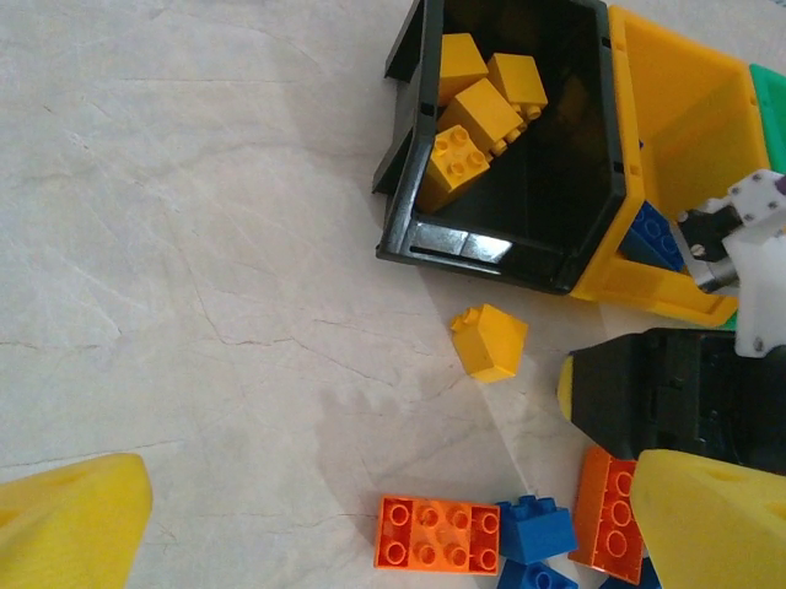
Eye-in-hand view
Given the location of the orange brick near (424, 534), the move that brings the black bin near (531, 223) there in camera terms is 0.08 metres left, 0.16 metres down and 0.09 metres back.
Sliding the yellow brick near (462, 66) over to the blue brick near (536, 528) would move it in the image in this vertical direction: down.
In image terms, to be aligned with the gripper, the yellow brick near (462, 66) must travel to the left.
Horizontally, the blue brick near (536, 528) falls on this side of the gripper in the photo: right
